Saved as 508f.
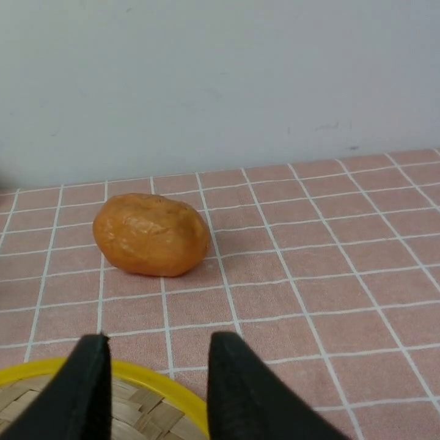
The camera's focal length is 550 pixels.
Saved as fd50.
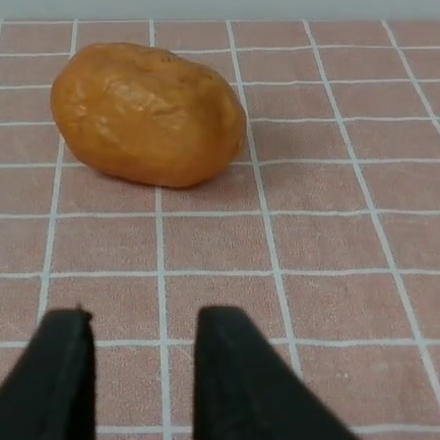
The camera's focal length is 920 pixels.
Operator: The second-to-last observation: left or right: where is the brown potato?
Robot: left
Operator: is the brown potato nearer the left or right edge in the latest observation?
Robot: left
